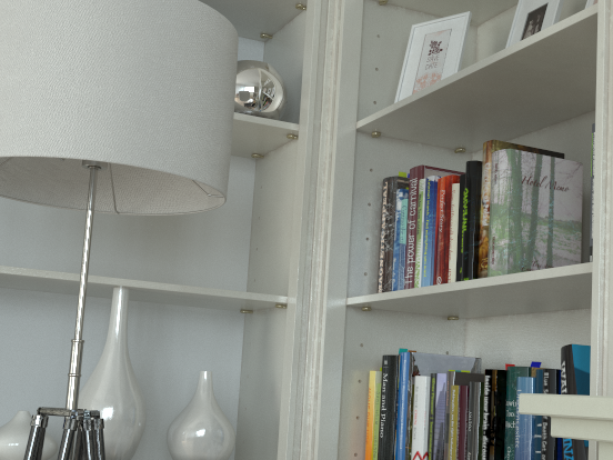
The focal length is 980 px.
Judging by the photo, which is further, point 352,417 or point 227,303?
point 227,303

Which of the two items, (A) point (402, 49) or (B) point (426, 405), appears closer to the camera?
(B) point (426, 405)

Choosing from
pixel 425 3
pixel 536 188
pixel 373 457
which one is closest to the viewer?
pixel 536 188

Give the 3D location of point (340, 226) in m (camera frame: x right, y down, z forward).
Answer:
(0.08, -0.01, 2.22)

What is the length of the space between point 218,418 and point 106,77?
992mm

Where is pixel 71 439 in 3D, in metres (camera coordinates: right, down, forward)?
(-0.35, 0.31, 1.45)

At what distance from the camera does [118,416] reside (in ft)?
6.69

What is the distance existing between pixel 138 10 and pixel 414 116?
0.88 m

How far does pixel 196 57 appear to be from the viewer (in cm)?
146

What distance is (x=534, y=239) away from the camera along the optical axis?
6.09ft

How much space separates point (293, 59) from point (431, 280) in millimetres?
738

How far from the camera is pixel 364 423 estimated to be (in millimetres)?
2211

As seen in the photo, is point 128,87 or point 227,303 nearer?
point 128,87

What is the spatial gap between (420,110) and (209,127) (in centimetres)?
74

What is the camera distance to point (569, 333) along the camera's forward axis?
201cm

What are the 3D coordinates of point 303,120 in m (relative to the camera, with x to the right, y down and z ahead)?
(-0.01, -0.25, 2.30)

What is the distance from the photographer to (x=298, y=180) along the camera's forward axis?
2.29 meters

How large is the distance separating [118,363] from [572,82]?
1089mm

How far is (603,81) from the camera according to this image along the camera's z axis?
56.3 inches

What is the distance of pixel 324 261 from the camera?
224 centimetres

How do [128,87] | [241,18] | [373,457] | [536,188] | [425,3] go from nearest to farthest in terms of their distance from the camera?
[128,87] < [536,188] < [373,457] < [425,3] < [241,18]

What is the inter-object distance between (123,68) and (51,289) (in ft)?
3.34

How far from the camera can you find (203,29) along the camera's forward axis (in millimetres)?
1480
